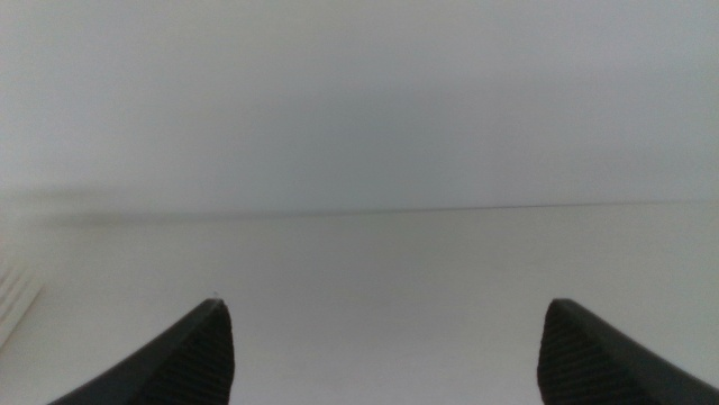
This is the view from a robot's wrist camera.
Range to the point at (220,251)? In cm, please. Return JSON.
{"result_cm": 68.0}
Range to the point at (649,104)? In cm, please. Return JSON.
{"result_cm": 50.7}
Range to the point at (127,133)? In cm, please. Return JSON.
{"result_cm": 64.3}
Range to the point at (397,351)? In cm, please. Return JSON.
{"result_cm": 51.6}
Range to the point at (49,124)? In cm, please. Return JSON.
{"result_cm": 65.2}
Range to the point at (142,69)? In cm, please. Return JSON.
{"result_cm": 57.5}
